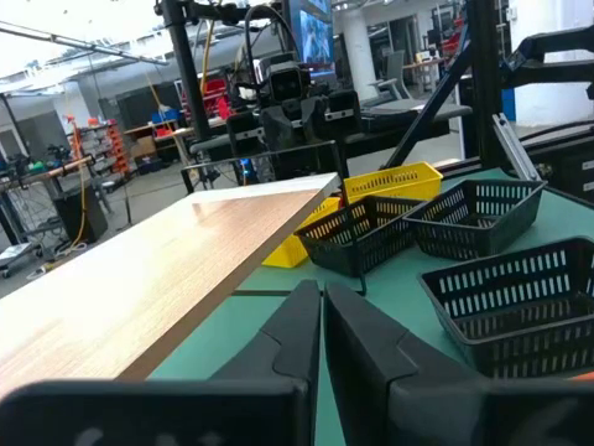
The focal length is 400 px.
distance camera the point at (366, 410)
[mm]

68 mm

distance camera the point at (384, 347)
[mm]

68 mm

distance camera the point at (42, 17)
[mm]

3826 mm

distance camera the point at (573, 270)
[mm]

411 mm

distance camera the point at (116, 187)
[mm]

4101 mm

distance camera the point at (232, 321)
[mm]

545 mm

